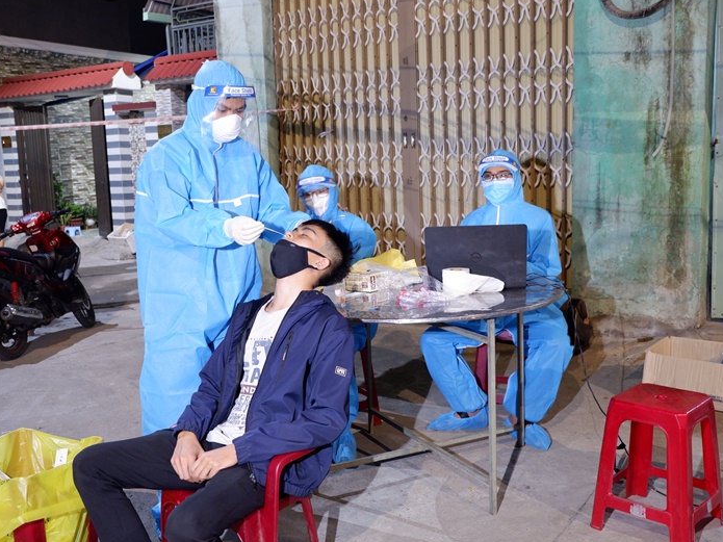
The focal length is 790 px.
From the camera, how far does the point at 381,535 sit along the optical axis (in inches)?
106

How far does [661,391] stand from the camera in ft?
8.94

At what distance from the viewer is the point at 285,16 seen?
21.7 ft

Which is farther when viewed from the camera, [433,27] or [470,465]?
[433,27]

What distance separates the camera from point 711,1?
14.9ft

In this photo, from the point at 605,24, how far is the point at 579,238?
1.30 metres

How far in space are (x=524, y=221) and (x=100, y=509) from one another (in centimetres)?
244

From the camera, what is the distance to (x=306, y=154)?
6.68 meters

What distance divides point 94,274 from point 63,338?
3.16 m

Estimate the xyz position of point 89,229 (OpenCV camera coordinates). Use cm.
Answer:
(-474, -73, 1386)

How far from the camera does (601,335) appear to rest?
498cm

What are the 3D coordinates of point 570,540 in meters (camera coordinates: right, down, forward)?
(0.69, 0.88, 2.60)

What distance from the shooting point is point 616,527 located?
8.80 feet

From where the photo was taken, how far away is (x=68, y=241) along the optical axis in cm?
583

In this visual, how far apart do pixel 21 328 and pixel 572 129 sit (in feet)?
12.5

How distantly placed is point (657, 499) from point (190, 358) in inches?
69.1

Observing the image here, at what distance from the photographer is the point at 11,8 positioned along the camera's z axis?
44.3ft

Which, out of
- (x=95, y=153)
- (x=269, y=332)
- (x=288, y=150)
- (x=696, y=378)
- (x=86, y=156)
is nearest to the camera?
(x=269, y=332)

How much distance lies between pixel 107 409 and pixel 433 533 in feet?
6.91

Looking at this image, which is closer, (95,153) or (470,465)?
(470,465)

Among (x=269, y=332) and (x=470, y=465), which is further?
(x=470, y=465)

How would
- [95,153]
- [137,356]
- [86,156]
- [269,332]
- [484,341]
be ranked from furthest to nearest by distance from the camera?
[86,156], [95,153], [137,356], [484,341], [269,332]

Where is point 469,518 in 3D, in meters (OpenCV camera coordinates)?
(0.38, 0.87, 2.79)
